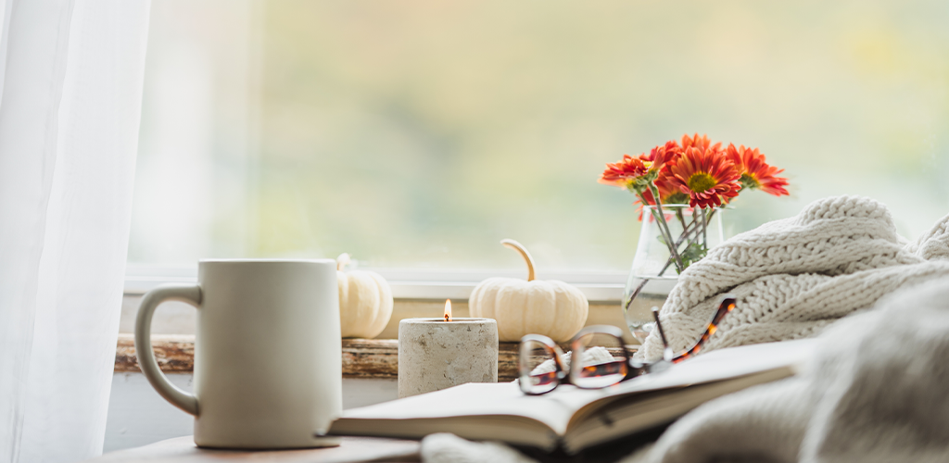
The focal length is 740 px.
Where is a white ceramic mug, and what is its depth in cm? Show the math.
Position in the image: (256, 352)
Opposite edges: (228, 261), (286, 447)
Span in the image = sqrt((286 - 228)^2 + (447 - 261)^2) = 195 px
Physical span: about 11.4 cm
Depth = focal length * physical span / span in the image = 740 * 11.4 / 195 = 43.3 cm
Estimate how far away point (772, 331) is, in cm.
46.2
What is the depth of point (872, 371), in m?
0.24
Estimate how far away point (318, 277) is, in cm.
45.0
